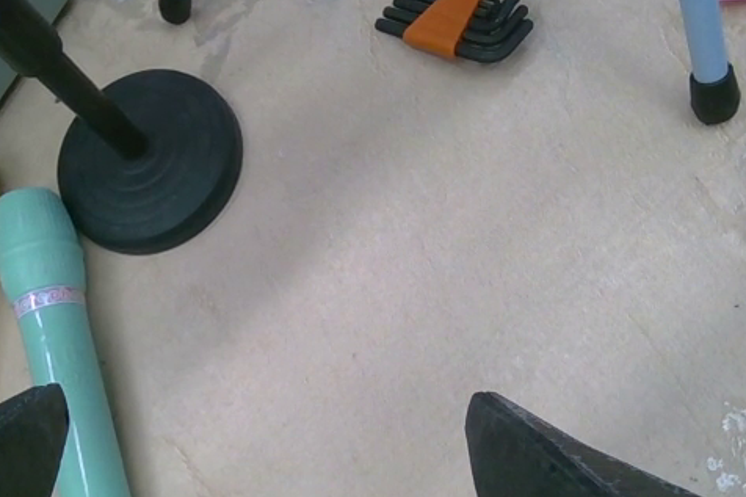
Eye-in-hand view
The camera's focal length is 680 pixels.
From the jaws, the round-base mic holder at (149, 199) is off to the left as seen in the photo.
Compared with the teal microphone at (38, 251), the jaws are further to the right in the image.
